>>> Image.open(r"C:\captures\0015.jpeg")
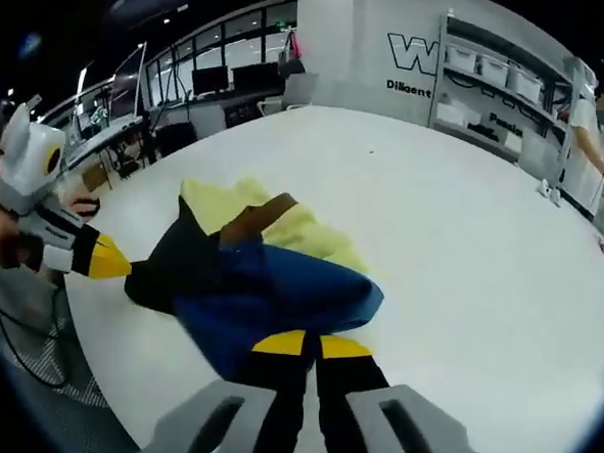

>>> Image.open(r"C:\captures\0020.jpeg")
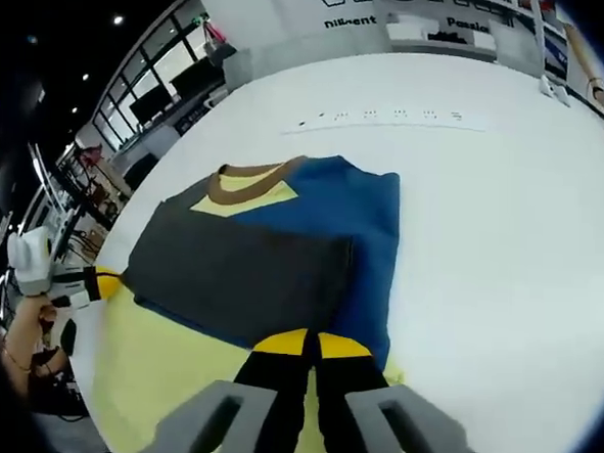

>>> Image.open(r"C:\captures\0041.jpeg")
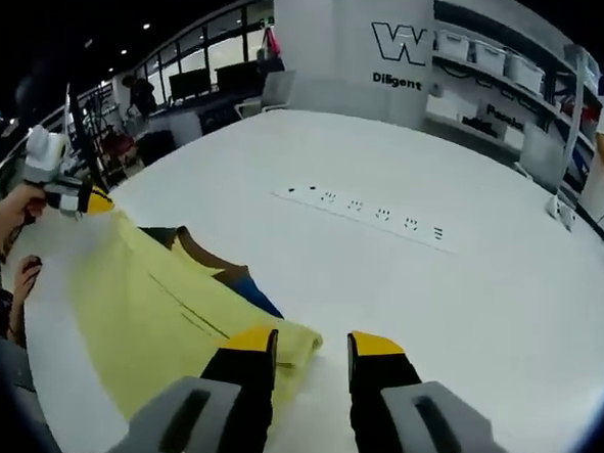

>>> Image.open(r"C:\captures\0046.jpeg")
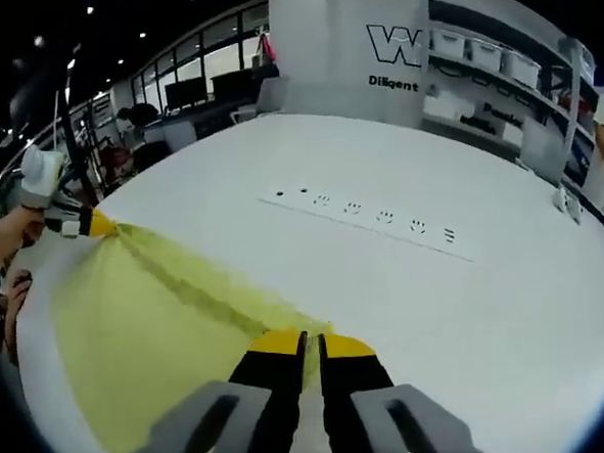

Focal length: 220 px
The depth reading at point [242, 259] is 8 inches.
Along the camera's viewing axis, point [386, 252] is 8 inches out.
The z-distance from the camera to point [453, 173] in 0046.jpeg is 14 inches.
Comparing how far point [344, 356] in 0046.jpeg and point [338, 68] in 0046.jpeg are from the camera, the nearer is point [344, 356] in 0046.jpeg.
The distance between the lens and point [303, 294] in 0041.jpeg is 8 inches.
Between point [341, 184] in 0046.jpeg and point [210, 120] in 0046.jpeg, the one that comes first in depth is point [341, 184] in 0046.jpeg.
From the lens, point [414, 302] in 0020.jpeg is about 4 inches away.
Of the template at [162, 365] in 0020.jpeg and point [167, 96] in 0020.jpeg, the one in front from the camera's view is the template at [162, 365] in 0020.jpeg.
